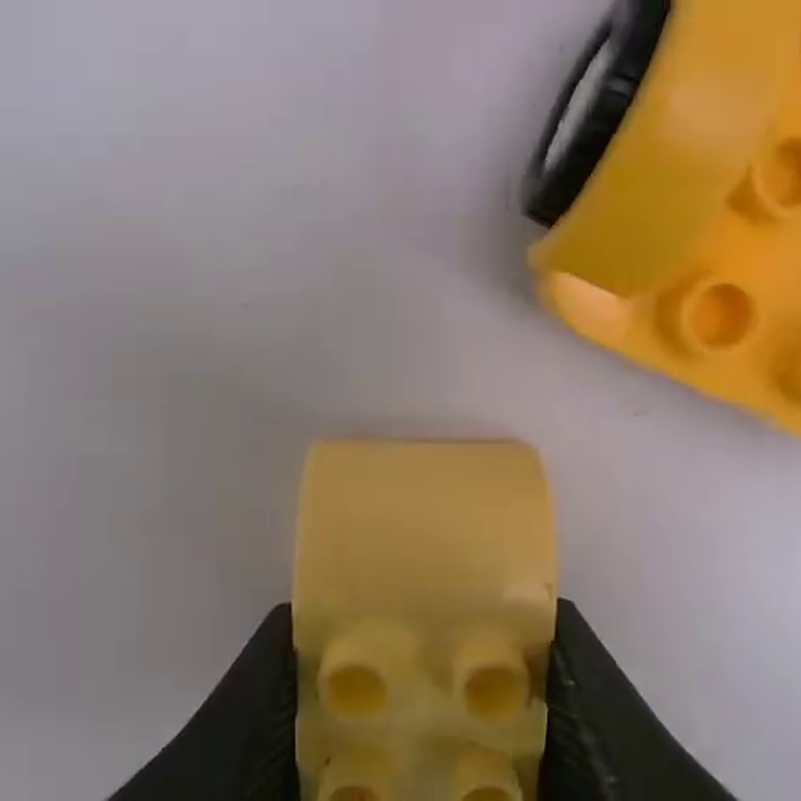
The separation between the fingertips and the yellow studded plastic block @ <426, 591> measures 1 inch.
